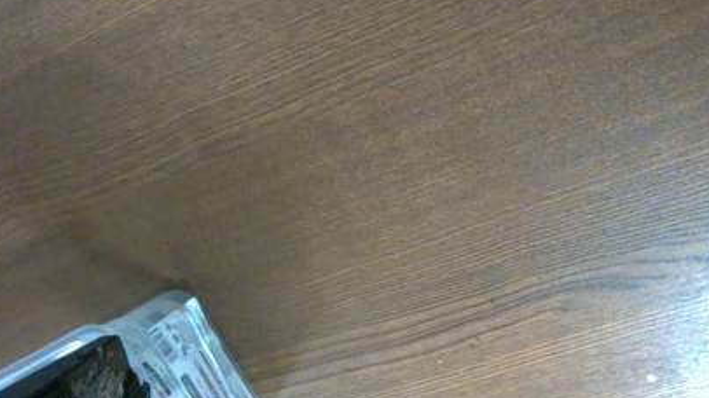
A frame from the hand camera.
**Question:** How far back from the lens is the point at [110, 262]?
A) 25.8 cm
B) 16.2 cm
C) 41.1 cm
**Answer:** C

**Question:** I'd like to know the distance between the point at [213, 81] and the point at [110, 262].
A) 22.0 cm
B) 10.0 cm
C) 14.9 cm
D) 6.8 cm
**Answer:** C

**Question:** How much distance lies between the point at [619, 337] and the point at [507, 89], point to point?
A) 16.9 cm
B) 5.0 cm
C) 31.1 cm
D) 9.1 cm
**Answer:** A

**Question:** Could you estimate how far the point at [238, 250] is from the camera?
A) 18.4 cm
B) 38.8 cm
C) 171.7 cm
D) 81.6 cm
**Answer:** B

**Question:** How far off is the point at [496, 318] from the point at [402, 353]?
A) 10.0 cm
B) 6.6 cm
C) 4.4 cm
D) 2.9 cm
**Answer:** B

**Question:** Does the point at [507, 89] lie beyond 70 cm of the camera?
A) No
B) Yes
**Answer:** A

